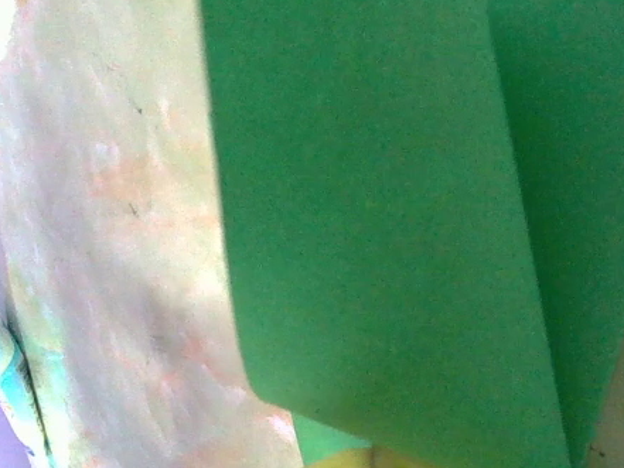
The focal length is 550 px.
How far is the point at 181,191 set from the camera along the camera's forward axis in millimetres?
125

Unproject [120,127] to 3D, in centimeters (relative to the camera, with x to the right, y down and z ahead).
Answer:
(-4.7, -2.6, 14.1)

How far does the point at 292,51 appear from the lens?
7.1 centimetres

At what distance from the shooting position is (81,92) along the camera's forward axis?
15.7 centimetres

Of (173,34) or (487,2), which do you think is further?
(173,34)

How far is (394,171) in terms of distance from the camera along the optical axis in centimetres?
6.5

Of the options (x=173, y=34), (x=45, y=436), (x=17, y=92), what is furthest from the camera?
(x=45, y=436)

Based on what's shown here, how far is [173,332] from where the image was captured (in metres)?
0.152

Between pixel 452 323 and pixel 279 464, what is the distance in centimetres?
7.5

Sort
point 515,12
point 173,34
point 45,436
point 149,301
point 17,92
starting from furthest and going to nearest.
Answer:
point 45,436 > point 17,92 > point 149,301 > point 173,34 > point 515,12

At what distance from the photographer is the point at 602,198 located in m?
0.052

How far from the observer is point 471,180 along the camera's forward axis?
6.0cm

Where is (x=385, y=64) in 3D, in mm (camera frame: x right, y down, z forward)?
(8, -19, 63)

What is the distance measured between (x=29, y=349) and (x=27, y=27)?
0.243 meters

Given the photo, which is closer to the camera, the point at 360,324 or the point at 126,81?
the point at 360,324

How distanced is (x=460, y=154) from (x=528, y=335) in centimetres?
2.2

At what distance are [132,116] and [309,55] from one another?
77mm

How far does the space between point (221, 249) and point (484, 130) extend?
71mm

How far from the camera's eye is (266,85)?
0.250 feet

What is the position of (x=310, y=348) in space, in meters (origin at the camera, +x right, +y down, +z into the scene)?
(0.000, 0.018, 0.086)

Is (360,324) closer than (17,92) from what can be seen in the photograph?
Yes

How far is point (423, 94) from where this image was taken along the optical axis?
61 mm
